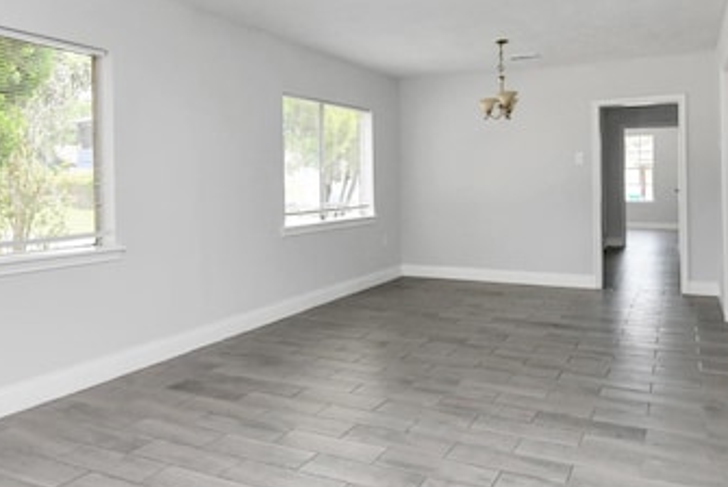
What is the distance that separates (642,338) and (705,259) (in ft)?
7.13

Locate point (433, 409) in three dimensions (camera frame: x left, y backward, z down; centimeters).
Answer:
(-37, -353, 86)

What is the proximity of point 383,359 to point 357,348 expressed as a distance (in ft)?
1.08

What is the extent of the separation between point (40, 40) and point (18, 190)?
0.86m

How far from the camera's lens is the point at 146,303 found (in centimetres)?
437

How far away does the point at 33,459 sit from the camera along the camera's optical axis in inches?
117

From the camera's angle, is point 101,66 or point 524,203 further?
point 524,203

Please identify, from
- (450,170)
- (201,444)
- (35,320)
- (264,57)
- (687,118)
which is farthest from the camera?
(450,170)

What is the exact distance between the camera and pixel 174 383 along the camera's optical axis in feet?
13.1

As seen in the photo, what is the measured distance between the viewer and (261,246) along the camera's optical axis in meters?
5.48

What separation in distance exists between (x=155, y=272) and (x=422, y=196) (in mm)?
4206

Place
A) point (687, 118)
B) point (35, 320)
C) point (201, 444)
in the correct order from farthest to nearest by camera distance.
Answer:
point (687, 118) > point (35, 320) > point (201, 444)

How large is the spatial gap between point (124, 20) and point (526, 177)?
15.7ft

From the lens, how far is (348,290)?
6853 mm

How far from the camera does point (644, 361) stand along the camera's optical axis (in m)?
4.33

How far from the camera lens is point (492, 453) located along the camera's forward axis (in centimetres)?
298

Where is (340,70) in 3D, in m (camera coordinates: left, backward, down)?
(0.25, -6.59, -1.81)

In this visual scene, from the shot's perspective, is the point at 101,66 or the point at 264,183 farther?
the point at 264,183

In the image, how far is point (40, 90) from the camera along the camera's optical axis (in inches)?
146

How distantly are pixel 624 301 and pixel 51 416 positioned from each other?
506 centimetres

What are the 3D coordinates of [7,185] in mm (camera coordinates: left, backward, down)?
(1963, -3583, -328)

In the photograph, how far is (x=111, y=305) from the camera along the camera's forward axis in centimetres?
412

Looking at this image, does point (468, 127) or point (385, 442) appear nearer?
point (385, 442)
